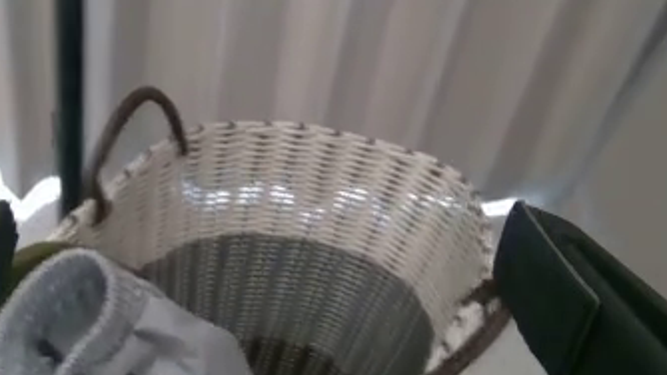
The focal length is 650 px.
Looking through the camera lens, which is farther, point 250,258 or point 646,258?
point 646,258

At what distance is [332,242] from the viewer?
0.766 meters

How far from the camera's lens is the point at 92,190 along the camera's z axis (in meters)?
0.488

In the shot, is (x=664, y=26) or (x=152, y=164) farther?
(x=664, y=26)

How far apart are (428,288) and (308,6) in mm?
666

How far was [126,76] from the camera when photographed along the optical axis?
1160 mm

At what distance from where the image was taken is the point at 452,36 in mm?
1299

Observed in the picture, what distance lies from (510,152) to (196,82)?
0.717 m

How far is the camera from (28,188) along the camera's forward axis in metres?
1.204

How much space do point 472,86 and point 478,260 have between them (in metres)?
0.852

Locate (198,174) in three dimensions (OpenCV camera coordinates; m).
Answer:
(-0.137, -0.014, 0.643)

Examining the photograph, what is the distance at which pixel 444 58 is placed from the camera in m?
1.321

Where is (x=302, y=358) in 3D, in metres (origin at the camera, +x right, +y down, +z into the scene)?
(-0.041, 0.220, 0.828)

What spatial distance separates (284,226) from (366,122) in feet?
2.152

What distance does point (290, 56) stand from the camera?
125.4cm

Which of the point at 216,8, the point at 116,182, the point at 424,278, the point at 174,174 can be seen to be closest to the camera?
the point at 116,182

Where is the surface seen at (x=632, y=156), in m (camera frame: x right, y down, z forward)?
(0.503, -0.050, 1.231)

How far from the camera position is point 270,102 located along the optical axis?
1.302 m

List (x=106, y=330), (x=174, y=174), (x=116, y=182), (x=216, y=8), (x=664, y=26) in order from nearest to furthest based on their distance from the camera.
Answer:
(x=106, y=330) < (x=116, y=182) < (x=174, y=174) < (x=216, y=8) < (x=664, y=26)

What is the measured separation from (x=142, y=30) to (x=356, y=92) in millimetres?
432

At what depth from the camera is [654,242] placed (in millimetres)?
1148

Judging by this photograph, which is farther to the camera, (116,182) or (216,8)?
(216,8)

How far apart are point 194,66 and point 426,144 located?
52.2 centimetres
